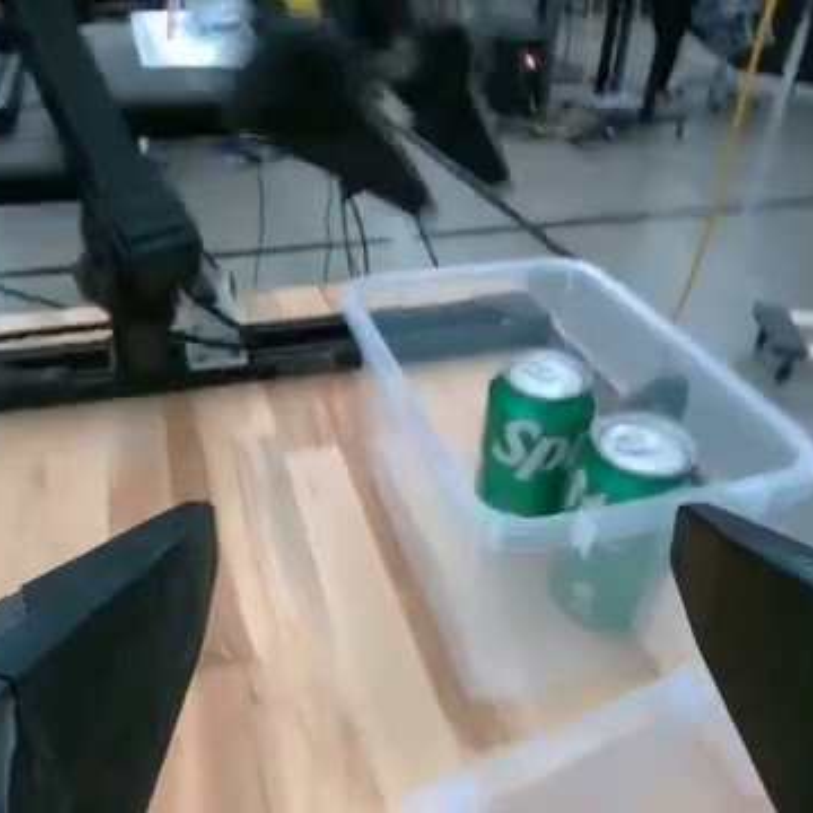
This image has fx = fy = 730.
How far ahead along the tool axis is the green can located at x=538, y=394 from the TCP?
0.308 m.

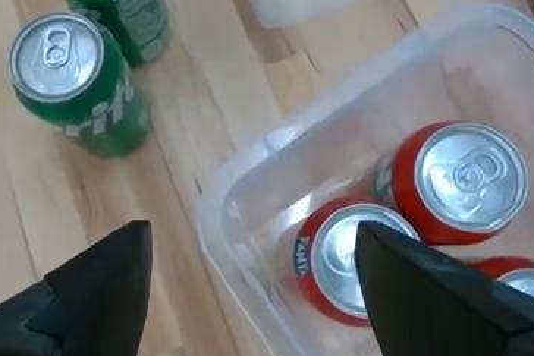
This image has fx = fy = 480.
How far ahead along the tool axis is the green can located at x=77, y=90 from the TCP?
0.158 m.

